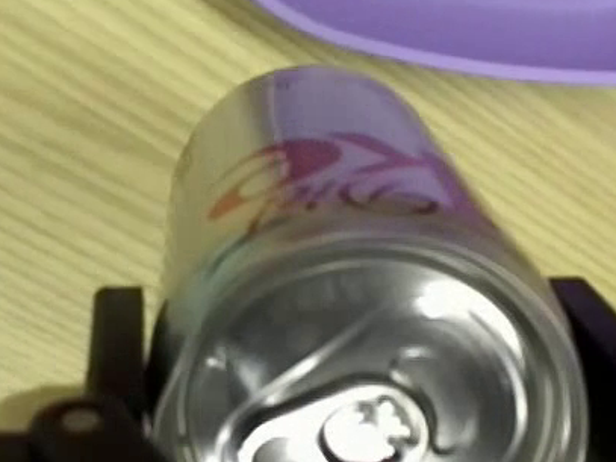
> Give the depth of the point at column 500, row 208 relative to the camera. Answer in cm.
Roughly 34.5 cm from the viewpoint.
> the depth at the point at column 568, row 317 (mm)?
Its depth is about 156 mm.
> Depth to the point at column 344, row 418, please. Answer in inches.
5.5 in from the camera.
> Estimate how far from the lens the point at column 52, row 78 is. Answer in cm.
Roughly 30.3 cm.
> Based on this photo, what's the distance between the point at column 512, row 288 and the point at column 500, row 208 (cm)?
Estimated: 20.9 cm.
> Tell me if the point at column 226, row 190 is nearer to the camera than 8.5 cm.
no
